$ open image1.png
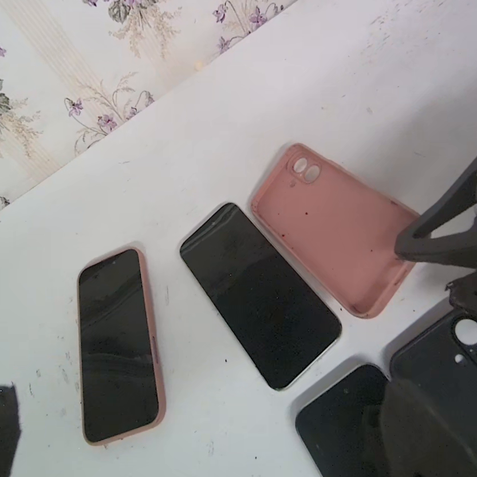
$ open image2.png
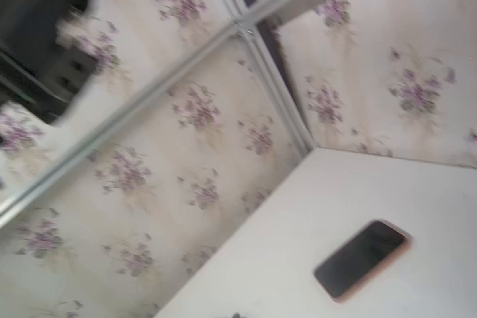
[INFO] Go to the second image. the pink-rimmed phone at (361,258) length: 156 mm
